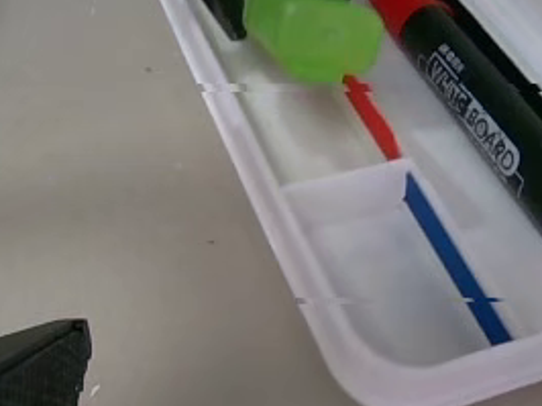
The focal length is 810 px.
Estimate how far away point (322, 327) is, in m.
0.19
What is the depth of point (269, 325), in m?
0.22
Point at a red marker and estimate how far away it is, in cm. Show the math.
Position in the image: (494, 131)
Edge pixels: (462, 126), (511, 86)
Apparent span = sqrt((511 - 462)**2 + (126 - 86)**2) = 63 px
Actual span ~ 1.8 cm
Depth = focal length * actual span / apparent span = 810 * 1.8 / 63 = 23.1 cm
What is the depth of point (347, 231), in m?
0.23
